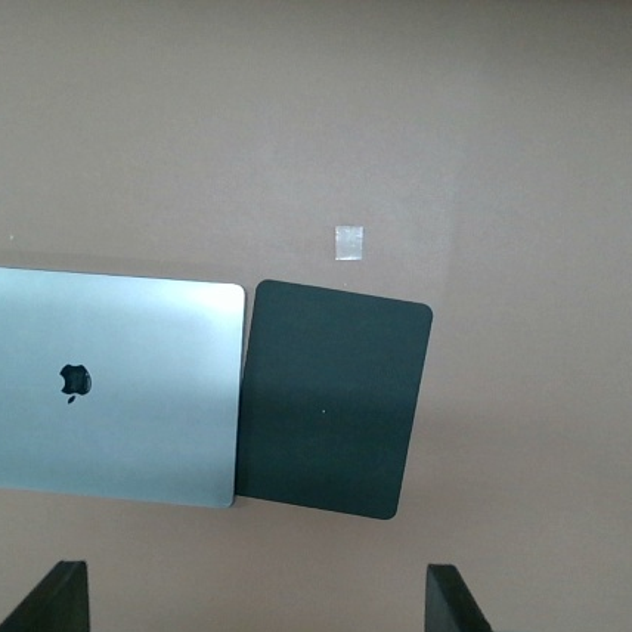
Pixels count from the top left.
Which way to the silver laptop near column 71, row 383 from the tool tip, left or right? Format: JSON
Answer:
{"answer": "left"}
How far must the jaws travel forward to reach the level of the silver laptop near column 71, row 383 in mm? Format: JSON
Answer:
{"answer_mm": 372}
